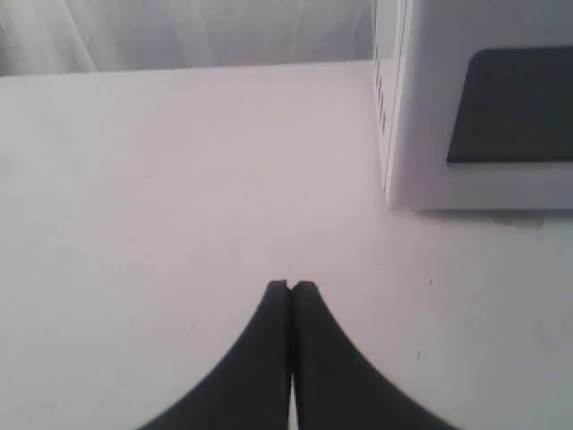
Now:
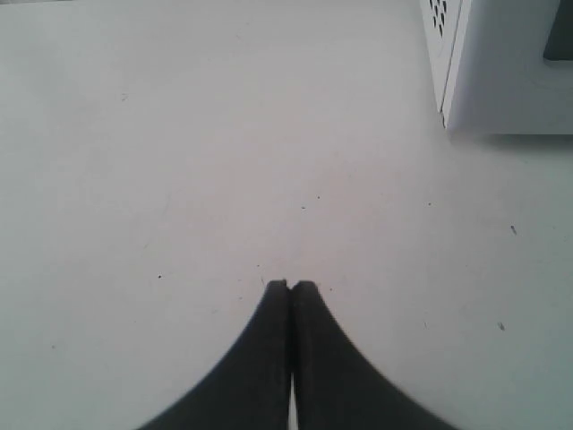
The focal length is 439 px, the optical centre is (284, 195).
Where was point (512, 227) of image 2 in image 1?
[430, 281]
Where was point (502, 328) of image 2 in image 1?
[419, 355]
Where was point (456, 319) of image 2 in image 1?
[390, 350]
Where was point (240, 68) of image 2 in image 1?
[235, 149]
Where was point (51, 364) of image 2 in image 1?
[130, 392]
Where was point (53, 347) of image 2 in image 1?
[129, 380]
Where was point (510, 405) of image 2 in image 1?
[420, 403]
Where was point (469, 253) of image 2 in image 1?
[401, 303]
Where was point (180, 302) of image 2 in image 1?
[211, 345]
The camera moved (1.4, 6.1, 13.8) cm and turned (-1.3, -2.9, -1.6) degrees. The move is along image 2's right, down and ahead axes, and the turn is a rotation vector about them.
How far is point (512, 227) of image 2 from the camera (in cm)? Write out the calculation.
Same point in image 1: (430, 281)
Lens distortion: small
Corrected for the turn = (430, 281) rotated by (1.3, 2.9, 1.6) degrees = (452, 277)
Shift in x = 452 - 512 = -60 px
Pixels from centre = 452 - 284 = 168 px
Depth = (focal length * move right - pixels from centre * move ahead) / shift = (439 * 1.4 - 168 * 13.8) / (-60) = (614.6 - 2318.4) / (-60) = -1703.8 / (-60) = 28.4 cm
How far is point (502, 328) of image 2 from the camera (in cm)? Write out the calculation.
Same point in image 1: (419, 355)
Lens distortion: small
Corrected for the turn = (419, 355) rotated by (1.3, 2.9, 1.6) degrees = (438, 350)
Shift in x = 438 - 502 = -64 px
Pixels from centre = 438 - 284 = 154 px
Depth = (focal length * move right - pixels from centre * move ahead) / shift = (439 * 1.4 - 154 * 13.8) / (-64) = (614.6 - 2125.2) / (-64) = -1510.6 / (-64) = 23.6 cm
